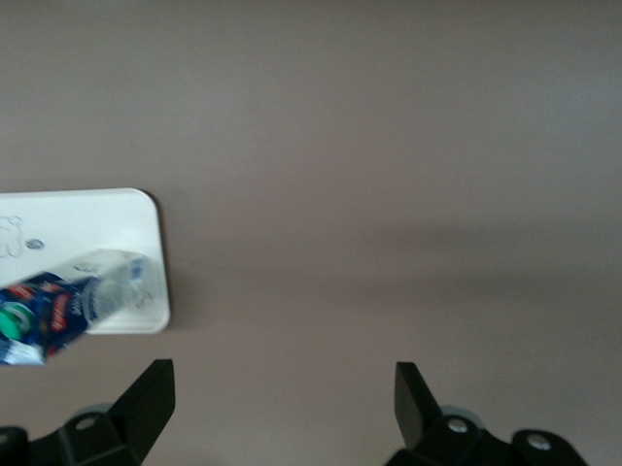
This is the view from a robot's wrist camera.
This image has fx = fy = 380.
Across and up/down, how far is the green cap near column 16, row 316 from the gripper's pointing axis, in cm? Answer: 27.9cm to the left; 4.3cm down.
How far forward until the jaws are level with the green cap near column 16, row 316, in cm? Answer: 20.0cm.
